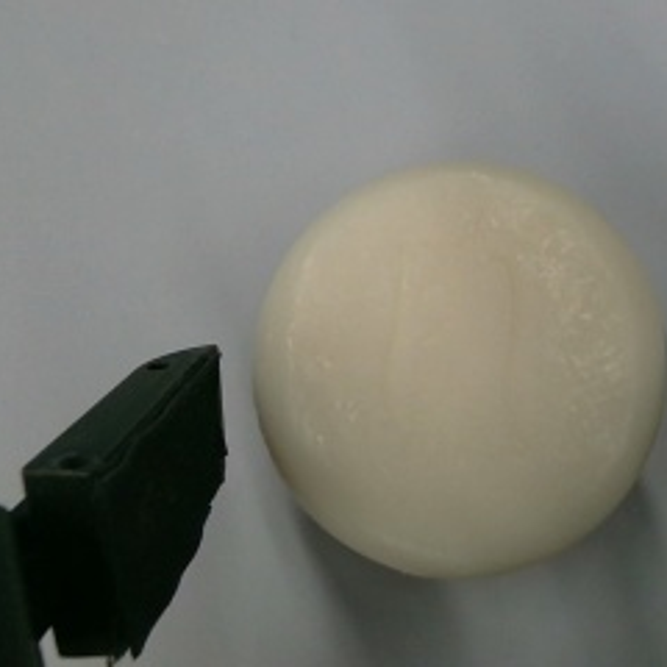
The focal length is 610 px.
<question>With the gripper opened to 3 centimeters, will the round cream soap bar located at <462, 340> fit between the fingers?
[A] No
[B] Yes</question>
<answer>[A] No</answer>
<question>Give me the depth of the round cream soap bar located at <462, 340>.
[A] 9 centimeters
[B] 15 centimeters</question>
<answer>[A] 9 centimeters</answer>
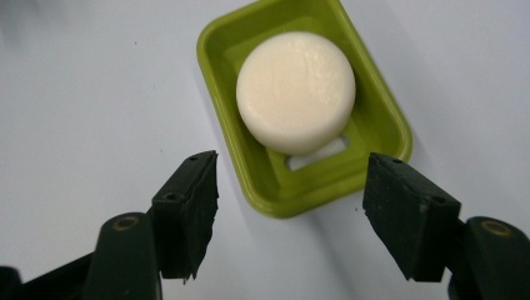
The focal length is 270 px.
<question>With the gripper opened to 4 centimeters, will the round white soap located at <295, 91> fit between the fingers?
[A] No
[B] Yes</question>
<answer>[A] No</answer>
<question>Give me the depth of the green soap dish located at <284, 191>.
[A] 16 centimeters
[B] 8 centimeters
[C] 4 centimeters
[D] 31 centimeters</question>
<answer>[A] 16 centimeters</answer>
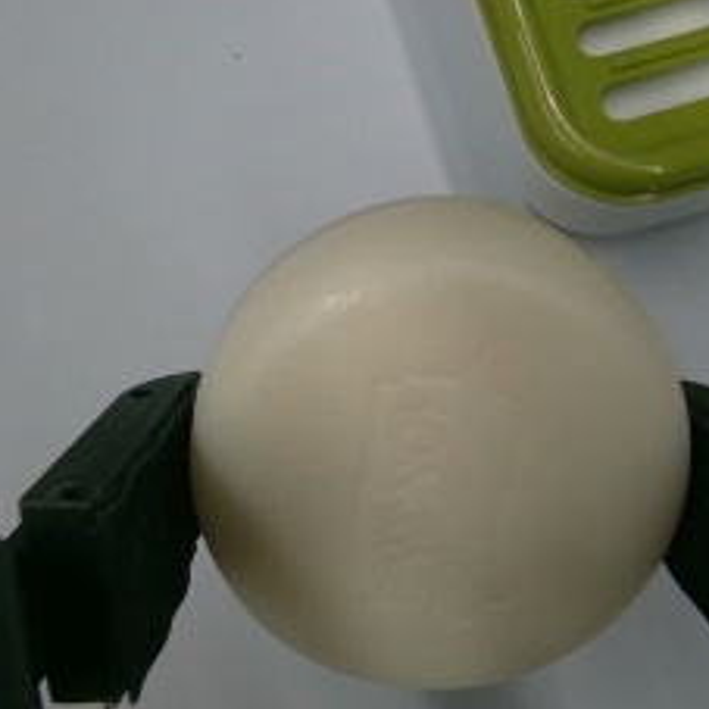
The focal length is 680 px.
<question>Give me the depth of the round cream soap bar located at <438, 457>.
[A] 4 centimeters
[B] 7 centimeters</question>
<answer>[B] 7 centimeters</answer>
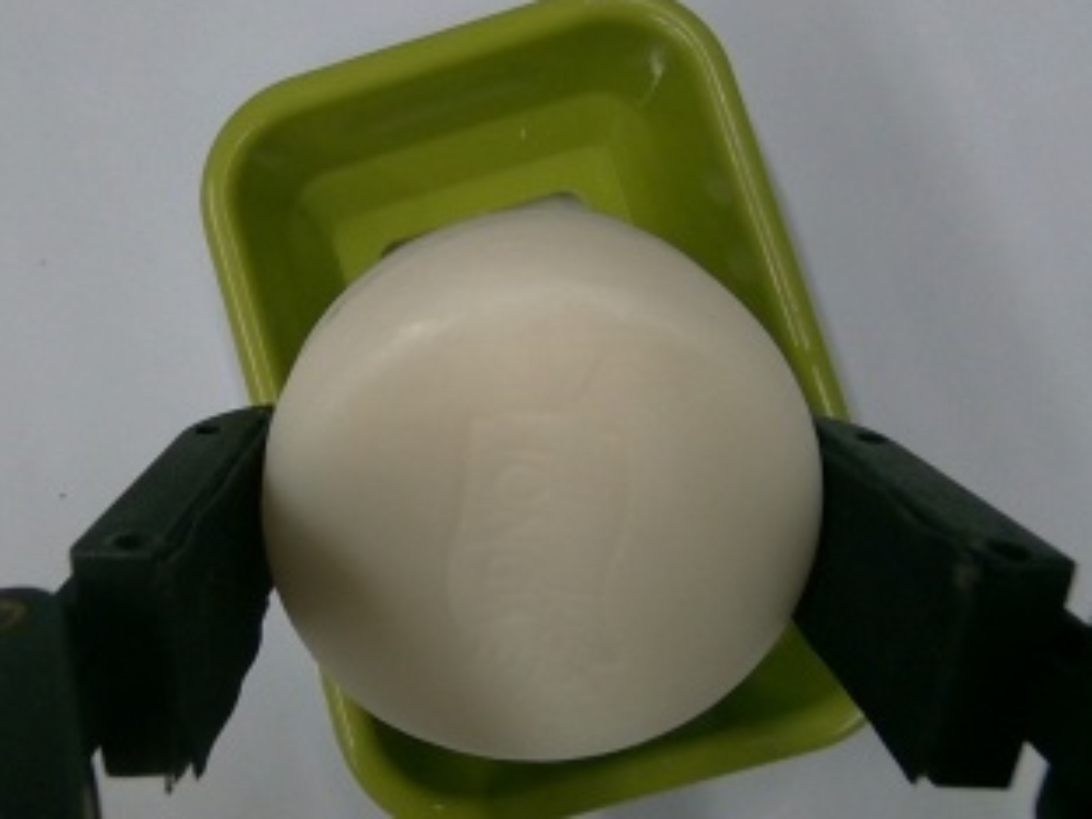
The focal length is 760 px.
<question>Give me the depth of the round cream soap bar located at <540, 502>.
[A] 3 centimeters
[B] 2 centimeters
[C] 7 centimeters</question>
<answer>[C] 7 centimeters</answer>
